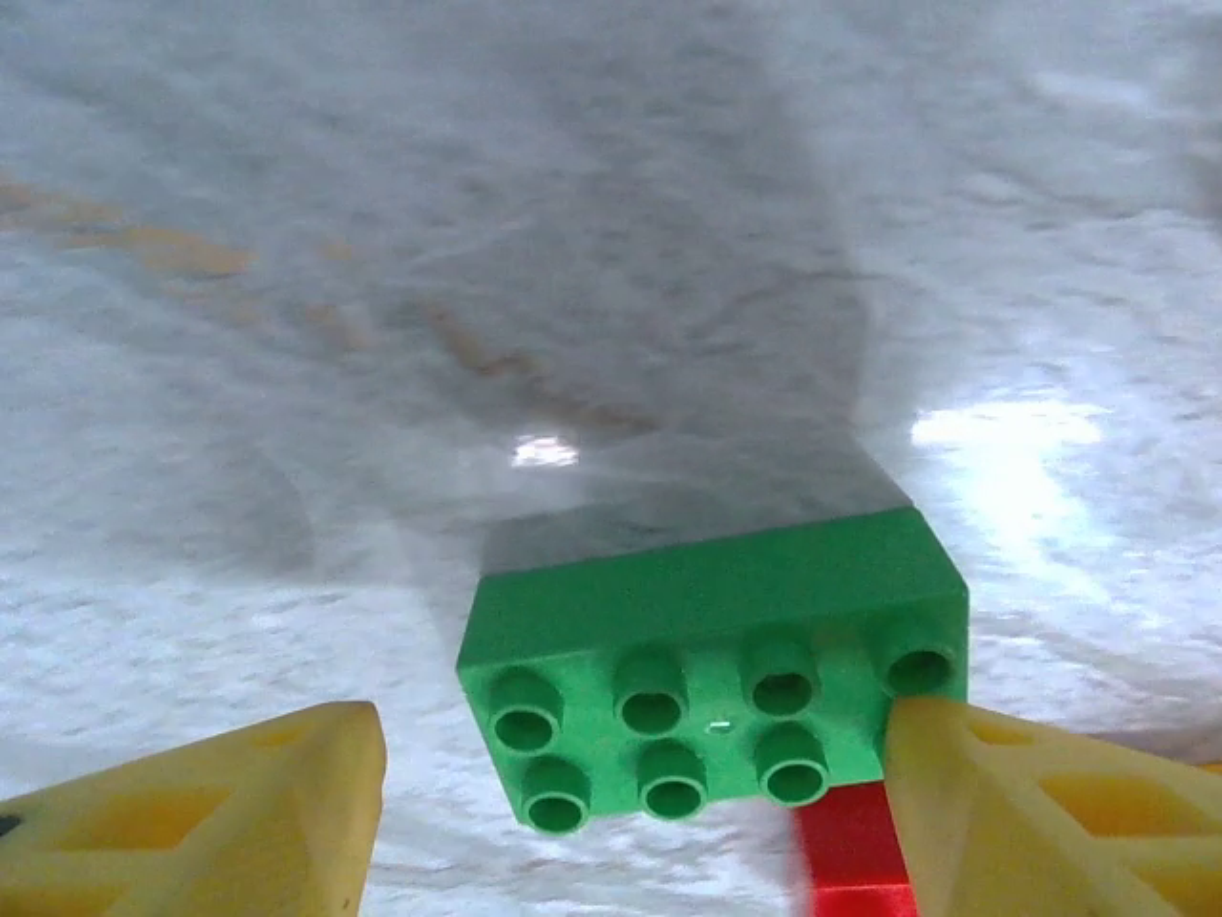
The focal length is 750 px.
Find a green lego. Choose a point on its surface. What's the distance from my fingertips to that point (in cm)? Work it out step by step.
Where the fingertips would meet: pixel (630, 741), depth ≈ 9.3 cm
Green lego: pixel (659, 682), depth ≈ 9.0 cm
Forward = object depth − fingertip depth = 9.0 − 9.3 = -0.3 cm
Right of the fingertips ≈ 0.3 cm
Down from the fingertips ≈ -0.8 cm
Total distance = √(forward² + right² + down²) = √((-0.3)² + 0.3² + (-0.8)²) = 0.9 cm
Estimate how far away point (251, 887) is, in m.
0.06
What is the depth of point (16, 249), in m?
0.09
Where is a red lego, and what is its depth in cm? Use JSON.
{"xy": [854, 877], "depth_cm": 11.6}
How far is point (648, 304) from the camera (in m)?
0.09
